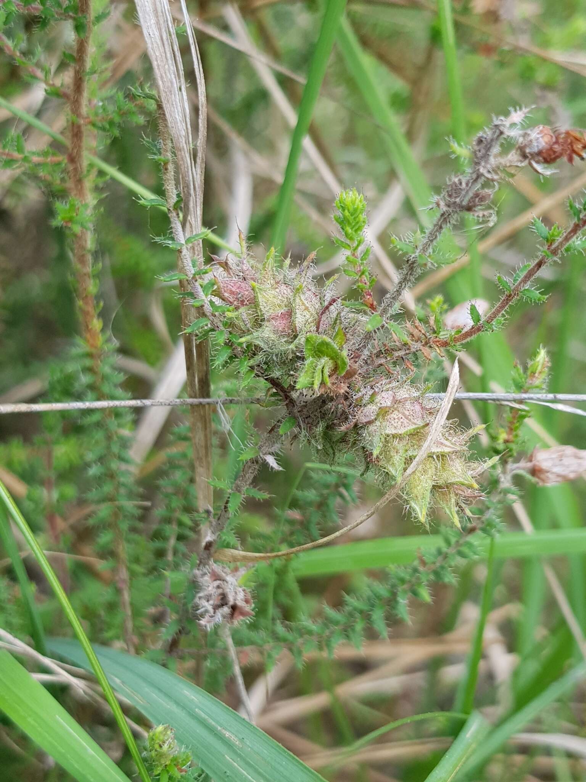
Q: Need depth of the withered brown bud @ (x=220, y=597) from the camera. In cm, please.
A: 11.7 centimeters
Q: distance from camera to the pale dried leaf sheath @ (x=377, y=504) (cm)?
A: 10.8 centimeters
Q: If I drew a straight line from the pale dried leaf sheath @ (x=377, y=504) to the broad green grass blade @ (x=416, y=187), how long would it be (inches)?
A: 3.1 inches
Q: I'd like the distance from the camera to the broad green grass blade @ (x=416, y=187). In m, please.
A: 0.165 meters
